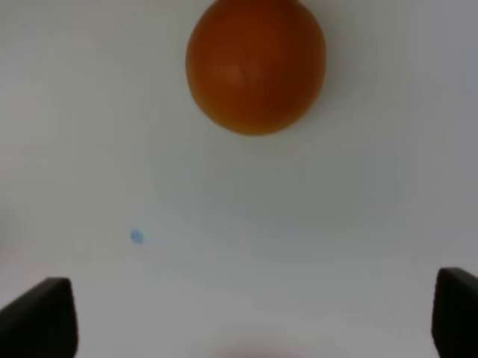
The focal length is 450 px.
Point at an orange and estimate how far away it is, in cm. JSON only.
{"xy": [255, 67], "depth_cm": 19.5}
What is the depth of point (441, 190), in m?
0.24
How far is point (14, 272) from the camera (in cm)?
26.2
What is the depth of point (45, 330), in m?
0.10
